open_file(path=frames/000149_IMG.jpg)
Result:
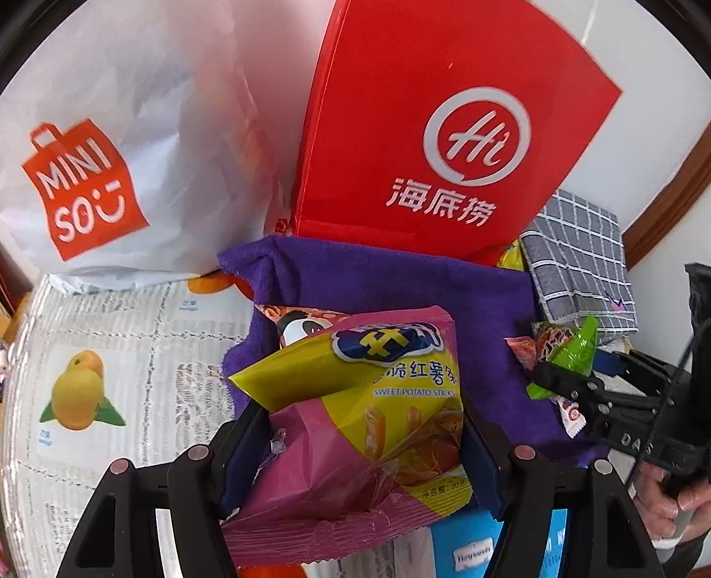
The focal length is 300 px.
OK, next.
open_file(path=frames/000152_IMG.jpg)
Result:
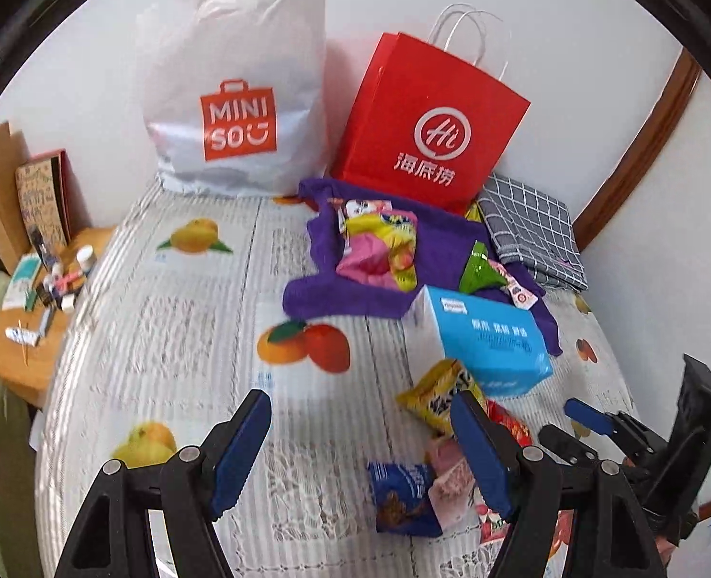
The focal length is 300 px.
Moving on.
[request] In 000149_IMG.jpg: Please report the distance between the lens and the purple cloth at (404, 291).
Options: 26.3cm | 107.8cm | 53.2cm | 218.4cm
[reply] 26.3cm
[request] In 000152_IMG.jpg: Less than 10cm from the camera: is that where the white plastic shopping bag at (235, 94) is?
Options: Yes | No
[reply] No
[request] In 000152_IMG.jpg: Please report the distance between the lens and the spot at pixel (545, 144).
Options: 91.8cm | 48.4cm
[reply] 48.4cm
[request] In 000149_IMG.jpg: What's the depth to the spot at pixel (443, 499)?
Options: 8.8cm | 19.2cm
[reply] 8.8cm
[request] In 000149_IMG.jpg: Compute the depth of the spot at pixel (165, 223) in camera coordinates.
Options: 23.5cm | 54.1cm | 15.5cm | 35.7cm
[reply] 15.5cm
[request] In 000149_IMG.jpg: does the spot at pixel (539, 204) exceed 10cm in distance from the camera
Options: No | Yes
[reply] Yes
